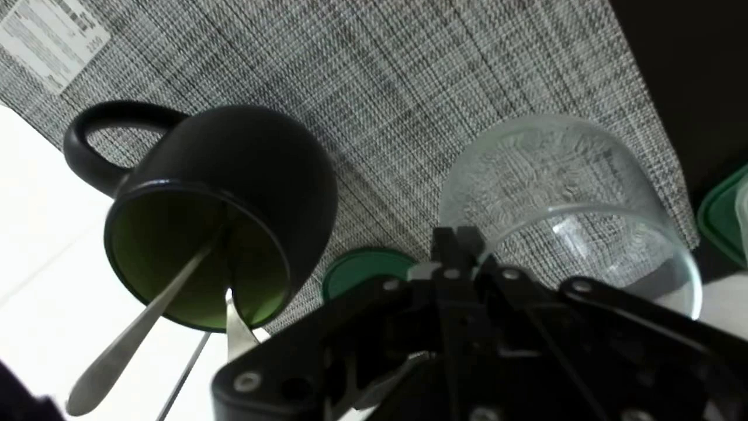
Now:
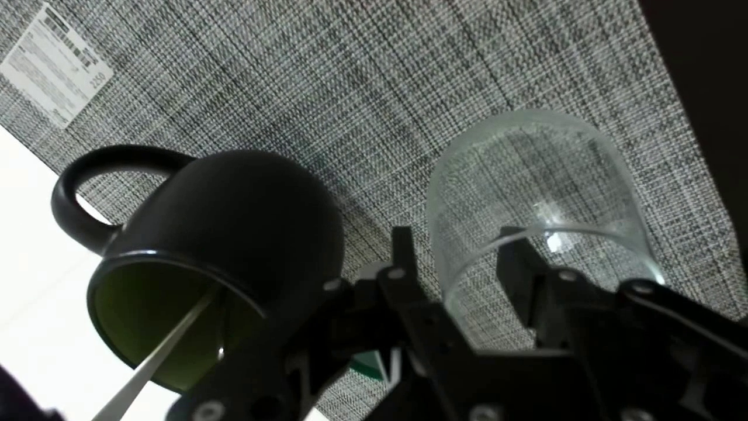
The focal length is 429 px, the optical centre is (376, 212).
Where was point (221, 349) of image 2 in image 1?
[229, 289]
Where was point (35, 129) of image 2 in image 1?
[28, 96]
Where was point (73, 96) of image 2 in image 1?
[69, 61]
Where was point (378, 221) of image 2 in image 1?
[367, 176]
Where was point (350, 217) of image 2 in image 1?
[340, 173]
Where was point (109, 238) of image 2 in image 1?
[121, 180]
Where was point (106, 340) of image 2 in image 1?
[118, 273]
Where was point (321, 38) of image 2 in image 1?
[311, 0]
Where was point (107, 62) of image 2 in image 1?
[104, 26]
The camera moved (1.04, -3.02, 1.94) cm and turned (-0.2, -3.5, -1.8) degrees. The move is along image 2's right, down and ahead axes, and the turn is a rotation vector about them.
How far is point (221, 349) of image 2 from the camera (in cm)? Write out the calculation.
Same point in image 1: (229, 289)
Lens distortion: small
Corrected for the turn = (229, 289) rotated by (0.2, 3.5, 1.8) degrees = (256, 282)
Disparity in y = 282 − 349 = -67 px
Pixels from centre = 282 − 212 = 70 px
Depth = (focal length × move down − pixels from centre × move ahead) / disparity = (429 × (-3.02) − 70 × 1.94) / (-67) = (-1295.58 − 135.8) / (-67) = -1431.38 / (-67) = 21.4 cm
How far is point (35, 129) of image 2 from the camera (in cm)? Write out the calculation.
Same point in image 1: (28, 96)
Lens distortion: small
Corrected for the turn = (28, 96) rotated by (0.2, 3.5, 1.8) degrees = (73, 90)
Disparity in y = 90 − 129 = -39 px
Pixels from centre = 90 − 212 = -122 px
Depth = (focal length × move down − pixels from centre × move ahead) / disparity = (429 × (-3.02) − (-122) × 1.94) / (-39) = (-1295.58 − (-236.68)) / (-39) = -1058.9 / (-39) = 27.2 cm
